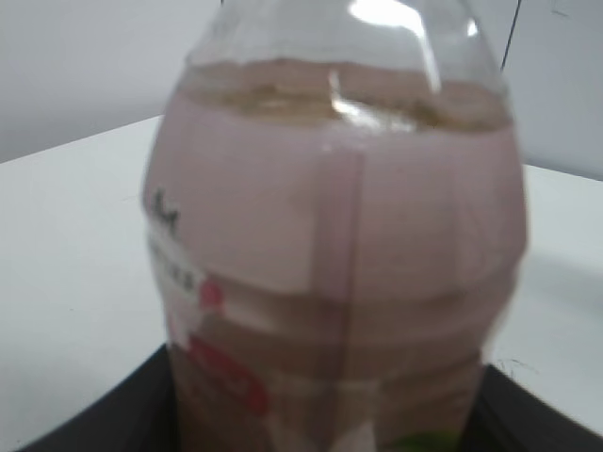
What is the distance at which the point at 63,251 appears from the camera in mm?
314

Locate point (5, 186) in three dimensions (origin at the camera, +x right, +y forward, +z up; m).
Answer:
(-0.246, 0.388, 0.020)

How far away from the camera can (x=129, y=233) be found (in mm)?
340

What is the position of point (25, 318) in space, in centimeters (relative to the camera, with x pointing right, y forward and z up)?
(-15.1, 25.7, -5.9)

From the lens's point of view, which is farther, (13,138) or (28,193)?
(13,138)

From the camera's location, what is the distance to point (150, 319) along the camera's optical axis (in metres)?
0.263

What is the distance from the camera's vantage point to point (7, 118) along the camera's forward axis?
48.0cm

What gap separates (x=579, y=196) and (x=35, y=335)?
44.1cm

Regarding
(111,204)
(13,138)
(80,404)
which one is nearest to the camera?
(80,404)

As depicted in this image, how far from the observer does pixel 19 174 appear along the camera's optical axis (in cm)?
40.8

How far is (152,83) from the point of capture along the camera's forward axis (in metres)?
0.593

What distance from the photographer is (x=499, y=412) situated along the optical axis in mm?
74

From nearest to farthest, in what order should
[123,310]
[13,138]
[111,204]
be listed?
[123,310] → [111,204] → [13,138]

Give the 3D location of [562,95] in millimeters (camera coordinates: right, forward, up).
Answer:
(246, 441, 108)

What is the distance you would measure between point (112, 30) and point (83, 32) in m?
0.033

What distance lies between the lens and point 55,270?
29.5cm

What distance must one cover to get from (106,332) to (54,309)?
39 mm

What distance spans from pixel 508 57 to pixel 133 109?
0.434 meters

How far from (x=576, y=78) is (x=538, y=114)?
1.80 inches

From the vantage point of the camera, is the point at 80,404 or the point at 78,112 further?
the point at 78,112

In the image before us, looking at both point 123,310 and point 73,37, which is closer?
point 123,310

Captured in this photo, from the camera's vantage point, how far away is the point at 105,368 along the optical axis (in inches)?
9.08

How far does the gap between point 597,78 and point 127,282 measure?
428 mm
